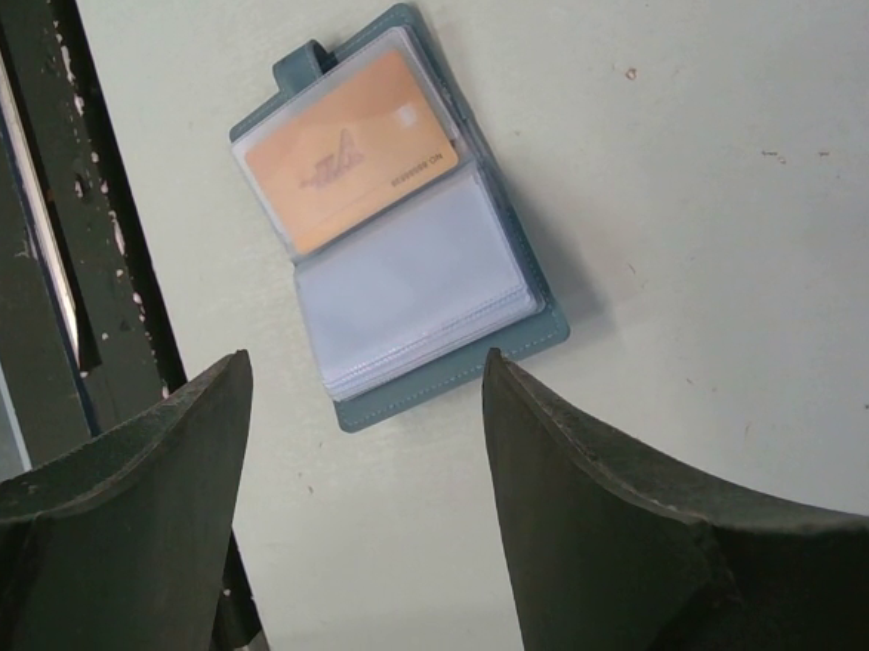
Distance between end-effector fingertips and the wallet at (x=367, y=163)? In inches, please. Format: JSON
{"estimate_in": 5.7}
